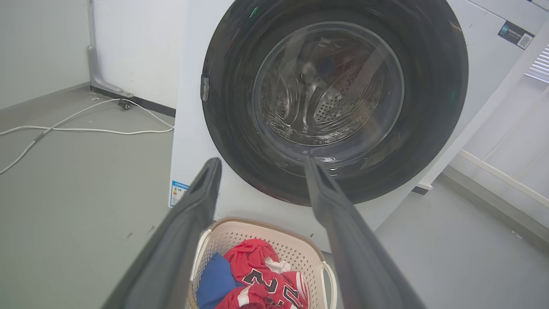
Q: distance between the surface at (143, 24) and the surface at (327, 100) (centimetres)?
95.7 cm
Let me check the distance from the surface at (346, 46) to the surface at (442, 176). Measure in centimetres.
161.9 cm
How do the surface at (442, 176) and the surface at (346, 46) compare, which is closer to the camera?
the surface at (346, 46)
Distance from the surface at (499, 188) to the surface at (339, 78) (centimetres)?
182.8 cm
